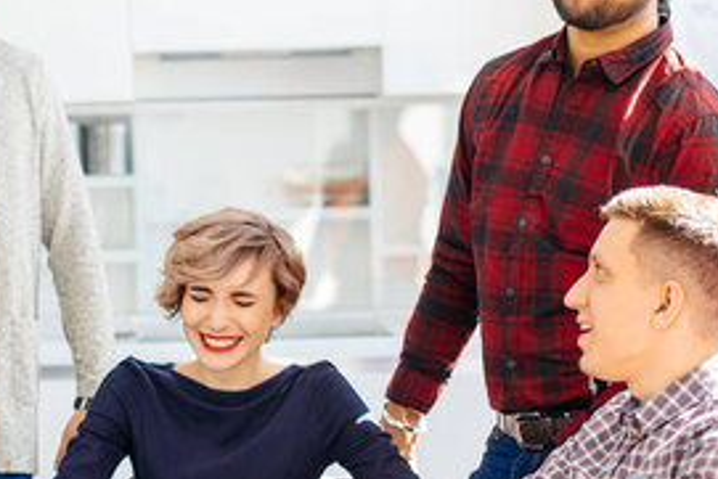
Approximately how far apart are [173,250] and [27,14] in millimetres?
2021

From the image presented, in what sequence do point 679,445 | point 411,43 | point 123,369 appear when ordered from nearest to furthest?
1. point 679,445
2. point 123,369
3. point 411,43

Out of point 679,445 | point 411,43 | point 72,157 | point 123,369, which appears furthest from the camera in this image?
point 411,43

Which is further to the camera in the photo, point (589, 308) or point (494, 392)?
point (494, 392)

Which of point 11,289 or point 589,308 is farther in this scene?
point 11,289

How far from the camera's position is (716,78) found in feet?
12.9

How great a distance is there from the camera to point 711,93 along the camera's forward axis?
7.90ft

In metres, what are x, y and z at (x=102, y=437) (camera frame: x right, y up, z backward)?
(-0.37, -0.29, -2.29)

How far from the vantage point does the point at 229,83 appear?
175 inches

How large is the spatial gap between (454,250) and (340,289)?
2.18m

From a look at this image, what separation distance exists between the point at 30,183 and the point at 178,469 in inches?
25.6

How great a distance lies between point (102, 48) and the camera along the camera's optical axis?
420cm

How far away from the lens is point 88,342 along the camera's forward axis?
277cm

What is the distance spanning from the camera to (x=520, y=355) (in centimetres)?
245

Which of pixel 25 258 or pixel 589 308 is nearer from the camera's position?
pixel 589 308

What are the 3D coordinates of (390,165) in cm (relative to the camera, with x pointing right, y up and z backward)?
(9, 22, -482)

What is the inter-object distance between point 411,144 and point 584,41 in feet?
7.60

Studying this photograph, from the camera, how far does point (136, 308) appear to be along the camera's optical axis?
15.5 feet

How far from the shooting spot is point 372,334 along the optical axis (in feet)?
14.3

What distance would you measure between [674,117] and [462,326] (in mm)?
559

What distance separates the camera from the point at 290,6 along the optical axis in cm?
426

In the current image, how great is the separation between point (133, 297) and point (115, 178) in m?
0.36

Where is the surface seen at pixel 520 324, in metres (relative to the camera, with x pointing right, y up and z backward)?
(0.24, -0.13, -2.44)
